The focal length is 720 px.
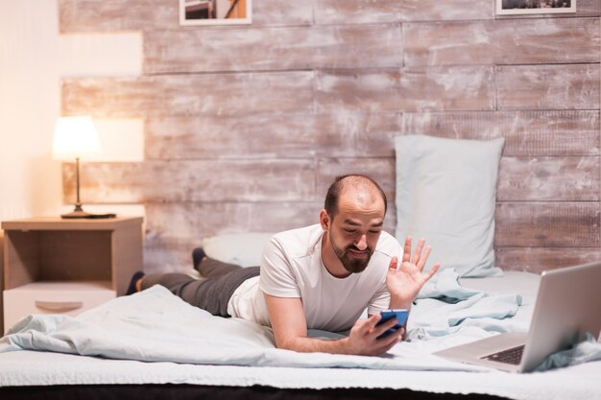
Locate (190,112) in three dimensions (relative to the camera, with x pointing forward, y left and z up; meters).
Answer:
(3.38, 0.52, 0.41)

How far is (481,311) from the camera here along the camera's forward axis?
2.10 metres

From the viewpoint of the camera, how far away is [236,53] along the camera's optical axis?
335cm

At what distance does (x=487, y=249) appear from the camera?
3062mm

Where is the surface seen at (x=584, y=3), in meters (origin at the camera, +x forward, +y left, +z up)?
(3.20, -1.26, 0.87)

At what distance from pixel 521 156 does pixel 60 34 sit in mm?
2239

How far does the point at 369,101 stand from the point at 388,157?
0.90 ft

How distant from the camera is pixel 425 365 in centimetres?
149

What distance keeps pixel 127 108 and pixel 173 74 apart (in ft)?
0.90

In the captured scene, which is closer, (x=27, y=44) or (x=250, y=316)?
(x=250, y=316)

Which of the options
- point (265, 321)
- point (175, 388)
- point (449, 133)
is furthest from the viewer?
point (449, 133)

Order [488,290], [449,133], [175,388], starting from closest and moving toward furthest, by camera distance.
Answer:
[175,388] → [488,290] → [449,133]

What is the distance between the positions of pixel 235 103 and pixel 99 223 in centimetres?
85

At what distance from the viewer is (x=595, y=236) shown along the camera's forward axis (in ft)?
10.5

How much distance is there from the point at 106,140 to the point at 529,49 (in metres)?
2.00

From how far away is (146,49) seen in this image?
134 inches

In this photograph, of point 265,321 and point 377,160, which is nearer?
point 265,321

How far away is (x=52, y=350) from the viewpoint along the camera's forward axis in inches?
67.5

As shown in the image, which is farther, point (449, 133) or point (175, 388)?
point (449, 133)

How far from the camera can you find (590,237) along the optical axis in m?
3.21

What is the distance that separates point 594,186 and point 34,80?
265cm

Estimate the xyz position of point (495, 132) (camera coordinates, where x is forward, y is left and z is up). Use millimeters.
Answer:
(3234, -879, 302)

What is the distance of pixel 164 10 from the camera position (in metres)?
3.38
